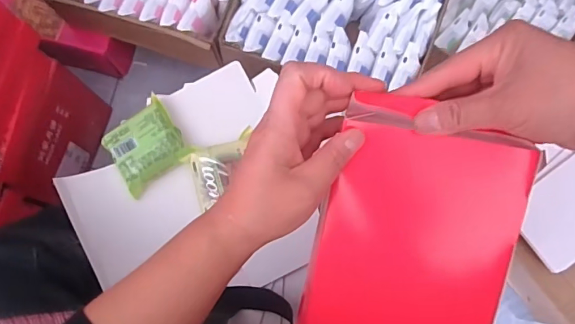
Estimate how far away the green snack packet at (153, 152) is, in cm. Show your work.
Opposite edges: (122, 178), (179, 129)
Physical span: about 10.1 cm
Span in the image = sqrt((179 - 122)^2 + (178 - 129)^2) = 75 px
Focal length: about 450 px
Distance = focal length * physical span / span in the image = 450 * 10.1 / 75 = 60.6 cm
